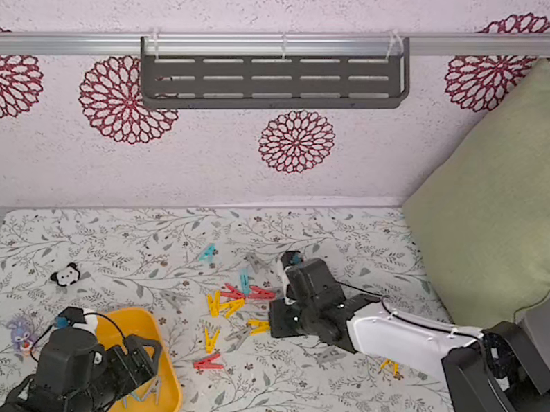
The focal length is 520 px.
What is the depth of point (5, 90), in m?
1.04
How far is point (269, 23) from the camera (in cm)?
94.0
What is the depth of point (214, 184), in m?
1.24
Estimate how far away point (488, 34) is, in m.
0.97
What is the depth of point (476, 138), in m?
1.06
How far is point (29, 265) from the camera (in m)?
1.13
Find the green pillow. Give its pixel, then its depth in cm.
(538, 197), 86.5 cm
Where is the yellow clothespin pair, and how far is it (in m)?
(217, 306), 1.051 m
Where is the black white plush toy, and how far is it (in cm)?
(65, 277), 108.9 cm
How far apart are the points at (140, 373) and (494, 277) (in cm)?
64.7
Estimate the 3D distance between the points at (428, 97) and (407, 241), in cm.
31.8
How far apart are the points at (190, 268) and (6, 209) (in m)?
0.49
